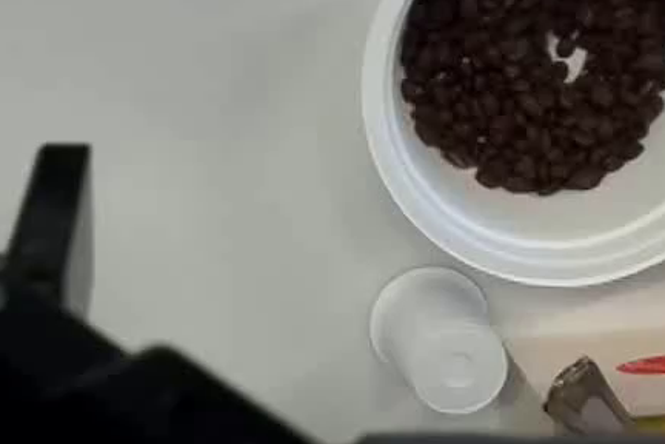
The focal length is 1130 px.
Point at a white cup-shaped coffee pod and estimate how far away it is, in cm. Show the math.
Pixel: (433, 336)
Opposite edges: (390, 282), (496, 392)
Span in the image = √((496 - 390)² + (392 - 282)²) = 153 px
True span ≈ 6.2 cm
Distance = focal length · true span / span in the image = 1130 · 6.2 / 153 = 45.8 cm
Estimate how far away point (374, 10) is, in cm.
44.4
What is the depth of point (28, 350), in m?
0.10
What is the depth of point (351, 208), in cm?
46.2
